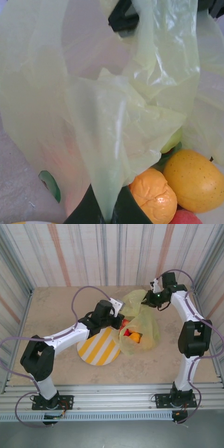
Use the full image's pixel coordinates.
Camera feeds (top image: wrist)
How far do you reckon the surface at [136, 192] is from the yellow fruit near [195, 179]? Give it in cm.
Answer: 7.3 centimetres
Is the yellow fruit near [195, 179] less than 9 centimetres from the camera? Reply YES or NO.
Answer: NO
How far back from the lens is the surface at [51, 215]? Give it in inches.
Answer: 8.9 inches
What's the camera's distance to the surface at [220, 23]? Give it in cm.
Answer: 50.5 centimetres
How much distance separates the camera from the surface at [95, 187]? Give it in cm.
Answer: 7.1 centimetres
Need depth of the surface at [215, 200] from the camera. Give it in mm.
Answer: 211 millimetres
